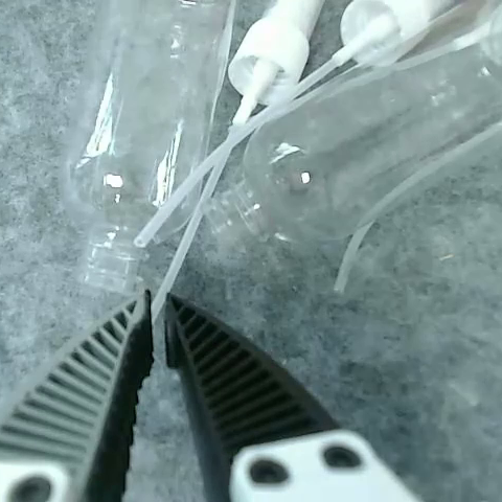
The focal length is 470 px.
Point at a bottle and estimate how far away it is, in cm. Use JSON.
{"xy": [152, 84], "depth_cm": 18.0}
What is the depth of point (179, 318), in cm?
12.5
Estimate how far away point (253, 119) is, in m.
0.17
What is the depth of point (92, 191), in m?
0.17
